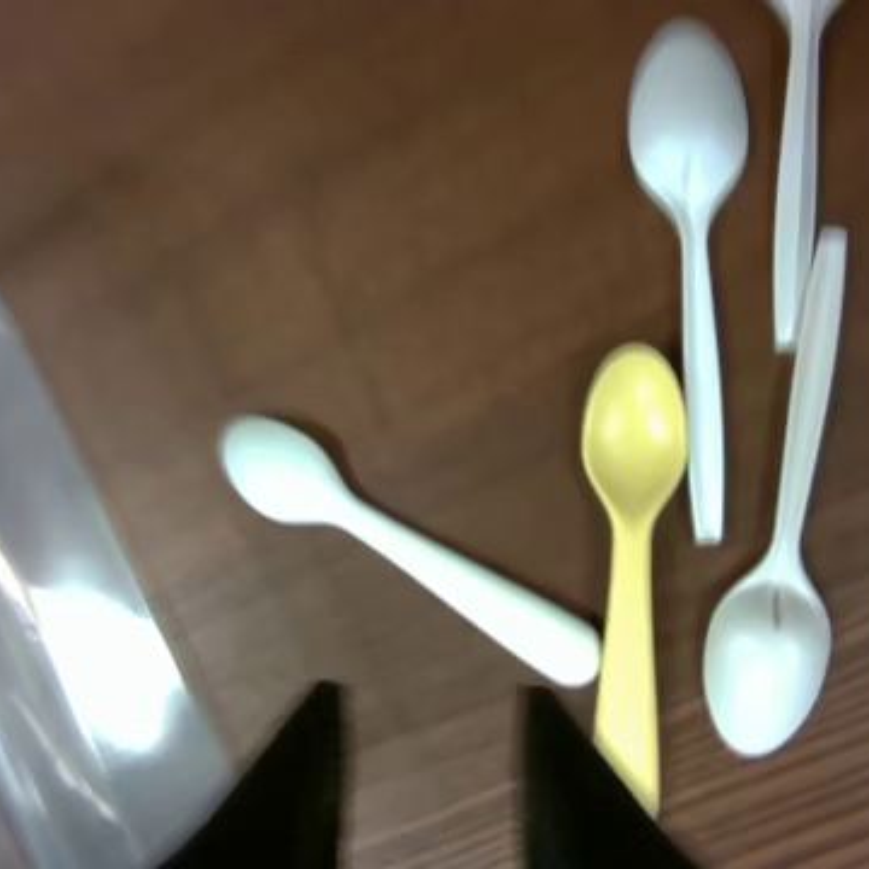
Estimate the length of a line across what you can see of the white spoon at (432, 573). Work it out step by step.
Real size ≈ 15.8 cm
Opposite edges: (224, 434), (589, 679)
Size in pixels = √((589 − 224)² + (679 − 434)²) = 440 px
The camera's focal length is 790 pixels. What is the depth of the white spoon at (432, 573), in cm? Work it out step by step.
Distance from the camera = focal length × real size ÷ size in pixels = 790 × 15.8 ÷ 440 = 28.4 cm
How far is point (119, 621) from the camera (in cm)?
30.3
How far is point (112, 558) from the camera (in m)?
0.306
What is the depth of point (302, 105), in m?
0.290
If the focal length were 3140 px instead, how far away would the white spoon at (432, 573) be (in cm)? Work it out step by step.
Distance from the camera = focal length × real size ÷ size in pixels = 3140 × 15.8 ÷ 440 = 112.8 cm
